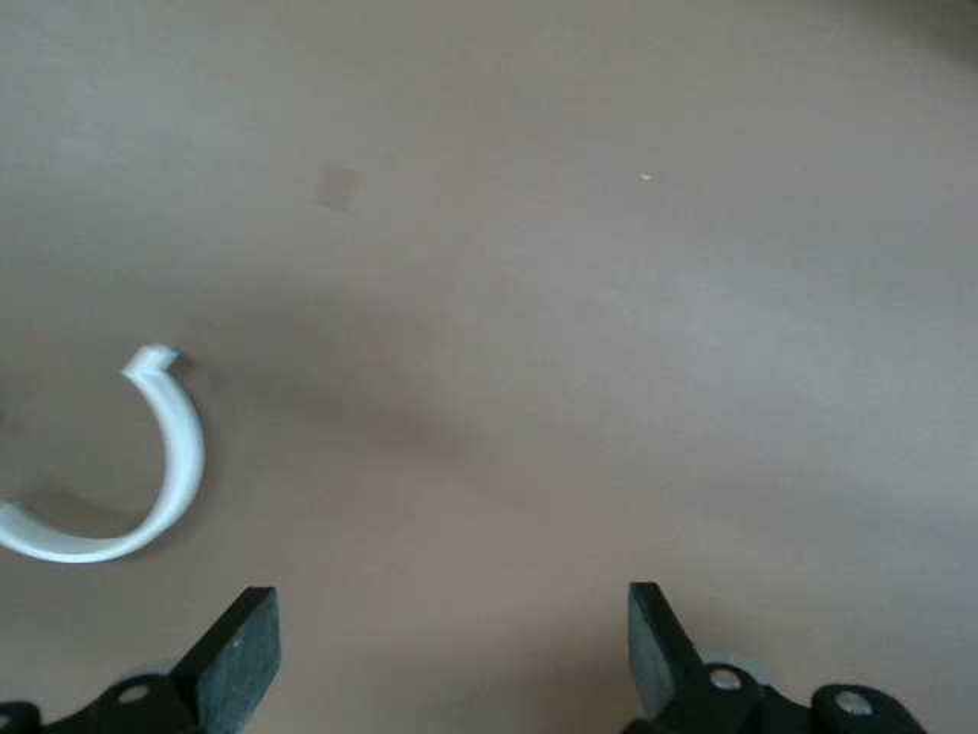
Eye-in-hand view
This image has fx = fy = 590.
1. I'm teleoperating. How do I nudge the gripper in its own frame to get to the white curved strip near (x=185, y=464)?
left by 8.3 inches, down by 1.0 inches, forward by 10.1 inches
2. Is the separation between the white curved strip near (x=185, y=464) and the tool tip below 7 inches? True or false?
false
